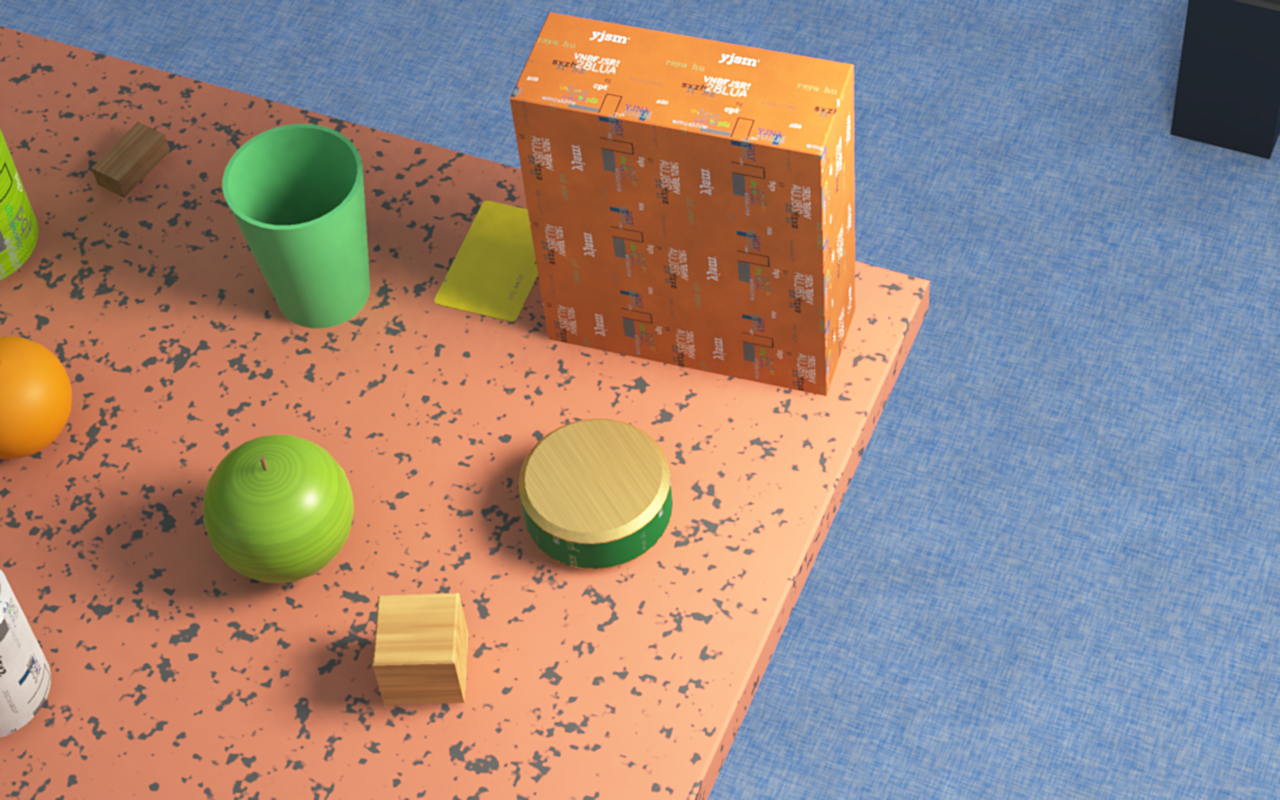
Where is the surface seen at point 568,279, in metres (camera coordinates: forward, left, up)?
(1.492, 0.041, 0.070)

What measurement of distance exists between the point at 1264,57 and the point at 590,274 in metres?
1.43

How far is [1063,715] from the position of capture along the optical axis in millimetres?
2432

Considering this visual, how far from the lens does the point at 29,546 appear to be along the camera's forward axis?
4.867 feet

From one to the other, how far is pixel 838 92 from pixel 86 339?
505mm

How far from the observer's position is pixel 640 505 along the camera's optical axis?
142.7cm

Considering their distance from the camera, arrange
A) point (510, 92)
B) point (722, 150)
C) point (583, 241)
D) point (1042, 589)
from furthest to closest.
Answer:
point (510, 92) > point (1042, 589) > point (583, 241) > point (722, 150)

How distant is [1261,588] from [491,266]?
1.18 m

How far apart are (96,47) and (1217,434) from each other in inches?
54.44

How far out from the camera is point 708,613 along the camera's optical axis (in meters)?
1.42

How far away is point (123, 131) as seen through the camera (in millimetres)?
1675

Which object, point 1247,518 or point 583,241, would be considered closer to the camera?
point 583,241

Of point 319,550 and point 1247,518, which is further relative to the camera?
point 1247,518

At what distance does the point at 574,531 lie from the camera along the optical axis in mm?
1420

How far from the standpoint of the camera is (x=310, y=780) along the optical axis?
1.38 meters

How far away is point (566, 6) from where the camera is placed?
3.04 metres

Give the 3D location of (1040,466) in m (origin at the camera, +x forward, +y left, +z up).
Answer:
(2.604, -0.404, -0.067)
